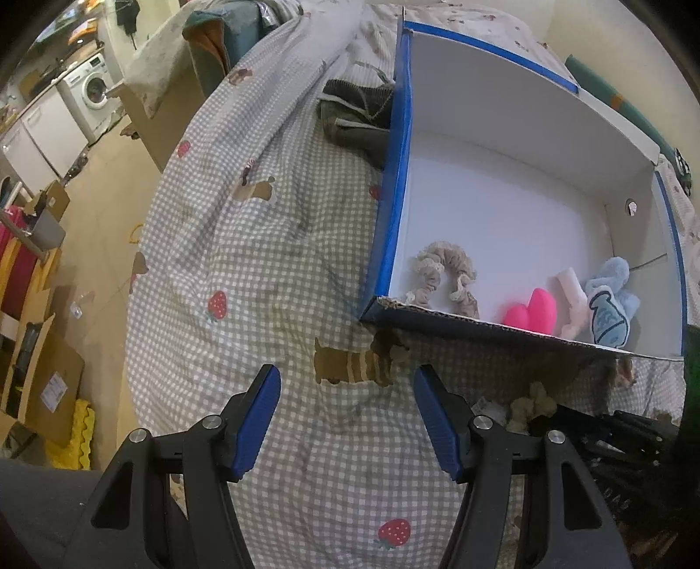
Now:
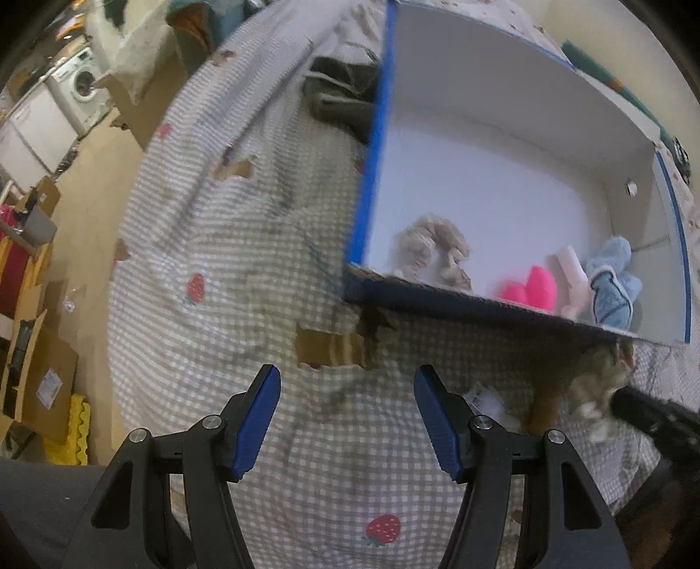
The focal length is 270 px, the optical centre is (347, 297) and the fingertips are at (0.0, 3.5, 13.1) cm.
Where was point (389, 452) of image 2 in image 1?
[401, 461]
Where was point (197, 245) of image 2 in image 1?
[217, 263]
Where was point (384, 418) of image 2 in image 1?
[397, 429]
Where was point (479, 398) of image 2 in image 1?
[483, 411]
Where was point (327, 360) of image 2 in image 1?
[344, 376]
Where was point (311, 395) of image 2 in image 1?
[329, 408]
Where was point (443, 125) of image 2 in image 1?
[453, 152]
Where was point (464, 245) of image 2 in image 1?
[471, 269]
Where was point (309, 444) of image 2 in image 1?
[326, 454]
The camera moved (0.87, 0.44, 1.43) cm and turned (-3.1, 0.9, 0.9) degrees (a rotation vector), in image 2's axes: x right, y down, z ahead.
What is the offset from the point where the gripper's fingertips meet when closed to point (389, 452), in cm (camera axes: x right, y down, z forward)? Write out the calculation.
Match in image 1: (401, 461)
Lens distortion: too large to triangulate
Depth by eye ≈ 13.8 cm
Right of the camera ≈ 2.5 cm
Down from the camera ≈ 9.0 cm
Offset = (right, down, depth) - fingertips = (2.5, 9.0, 13.8) - (0.0, 3.5, 13.1) = (2.5, 5.5, 0.7) cm
Between the fingers? no
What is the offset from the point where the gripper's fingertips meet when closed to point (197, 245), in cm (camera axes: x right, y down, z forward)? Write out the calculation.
Match in image 1: (217, 263)
Lens distortion: too large to triangulate
Depth by eye ≈ 20.6 cm
Right of the camera ≈ -13.1 cm
Down from the camera ≈ -4.6 cm
Offset = (right, down, depth) - fingertips = (-13.1, -4.6, 20.6) - (0.0, 3.5, 13.1) = (-13.1, -8.1, 7.5) cm
Between the fingers? no
